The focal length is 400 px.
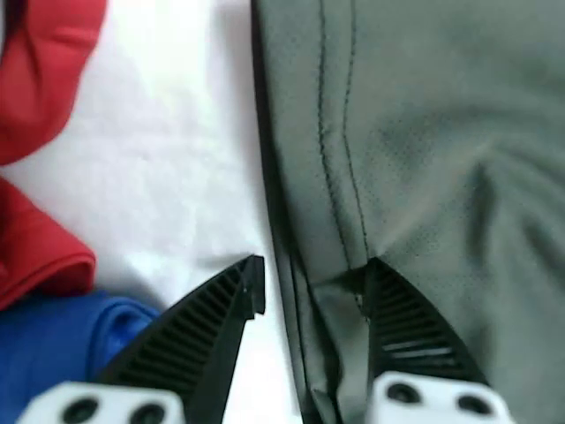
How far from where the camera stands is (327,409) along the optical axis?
0.492 ft

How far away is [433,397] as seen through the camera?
0.241ft

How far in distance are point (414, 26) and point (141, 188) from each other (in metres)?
0.083

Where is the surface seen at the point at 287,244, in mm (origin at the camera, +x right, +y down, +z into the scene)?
(2, 10, 120)

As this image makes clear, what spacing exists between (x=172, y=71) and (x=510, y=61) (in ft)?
0.284

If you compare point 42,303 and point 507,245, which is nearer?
point 42,303

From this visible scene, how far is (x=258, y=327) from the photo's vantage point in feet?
0.435

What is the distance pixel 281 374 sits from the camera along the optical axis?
0.143 meters

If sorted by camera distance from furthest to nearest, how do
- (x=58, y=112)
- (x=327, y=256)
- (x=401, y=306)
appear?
(x=327, y=256), (x=401, y=306), (x=58, y=112)

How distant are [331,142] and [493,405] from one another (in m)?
0.069

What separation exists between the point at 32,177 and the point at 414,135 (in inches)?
4.11

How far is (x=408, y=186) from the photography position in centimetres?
11.6

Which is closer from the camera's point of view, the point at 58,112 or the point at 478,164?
the point at 58,112

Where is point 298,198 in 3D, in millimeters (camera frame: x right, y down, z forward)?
(5, -4, 112)

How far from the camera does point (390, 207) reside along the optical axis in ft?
0.385

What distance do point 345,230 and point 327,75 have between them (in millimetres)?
44

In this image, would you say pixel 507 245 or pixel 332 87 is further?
pixel 507 245

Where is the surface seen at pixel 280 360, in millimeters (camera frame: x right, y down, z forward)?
(-1, 52, 140)

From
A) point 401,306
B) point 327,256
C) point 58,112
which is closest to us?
point 58,112

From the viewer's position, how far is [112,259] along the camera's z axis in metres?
0.120

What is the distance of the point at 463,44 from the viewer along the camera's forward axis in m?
0.102

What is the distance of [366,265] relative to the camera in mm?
122

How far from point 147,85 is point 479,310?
0.404 ft
